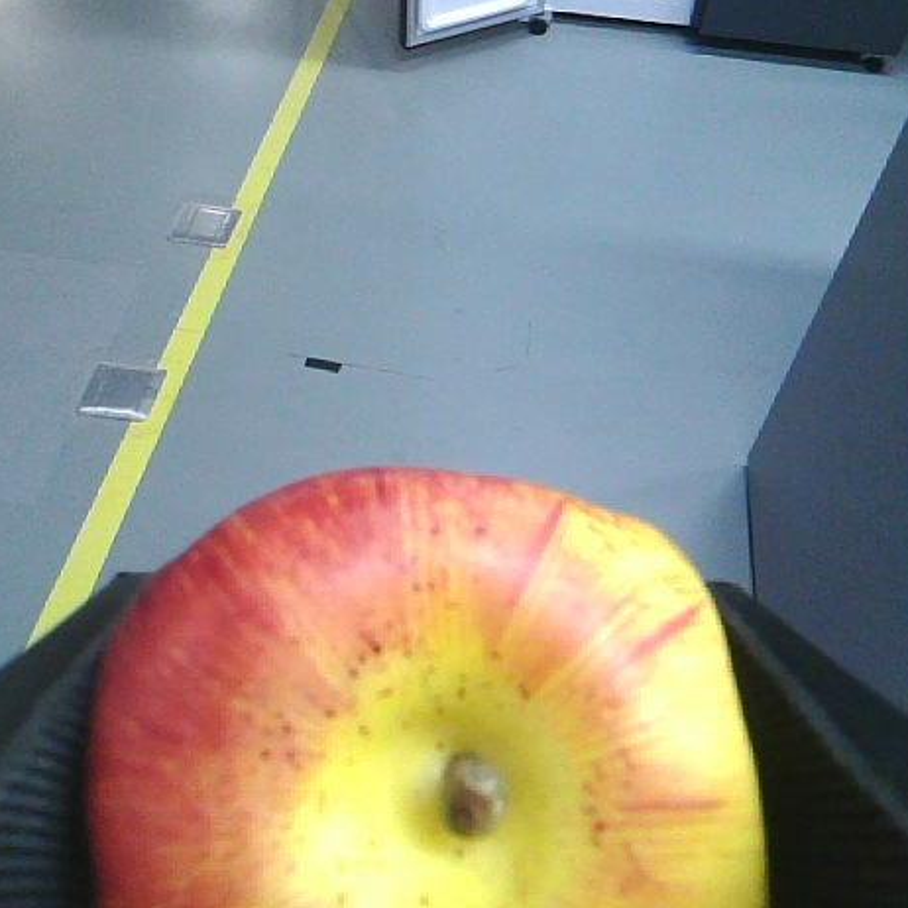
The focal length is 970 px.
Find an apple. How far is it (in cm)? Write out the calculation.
Location: (409, 686)
Opposite edges: (99, 687), (734, 687)
Span in pixels = 734 - 99 = 635 px
True span ~ 6.4 cm
Depth = focal length * true span / span in pixels = 970 * 6.4 / 635 = 9.8 cm
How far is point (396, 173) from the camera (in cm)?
205.4
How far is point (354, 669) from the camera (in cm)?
9.4
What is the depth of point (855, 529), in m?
1.062
